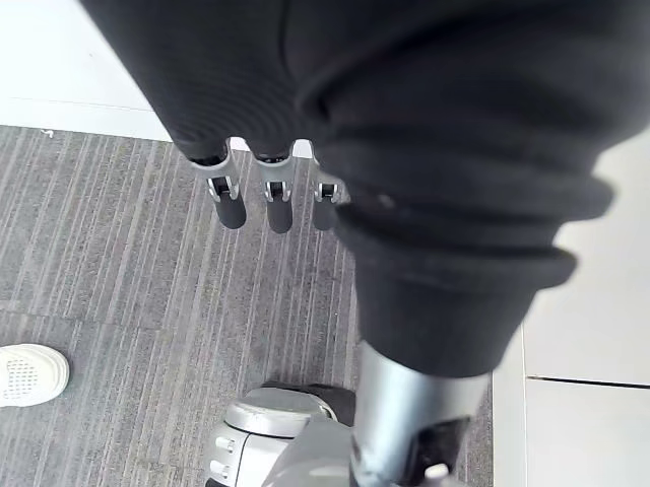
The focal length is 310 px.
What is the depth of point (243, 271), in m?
0.612
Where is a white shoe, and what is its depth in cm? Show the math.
Location: (31, 370)
Opposite edges: (35, 344), (35, 405)
Apparent size = 405 - 344 = 61 px
Physical size ≈ 10.6 cm
Distance = focal length × physical size / apparent size = 310 × 10.6 / 61 = 53.9 cm
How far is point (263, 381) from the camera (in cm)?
56.2
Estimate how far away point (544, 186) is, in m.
0.061
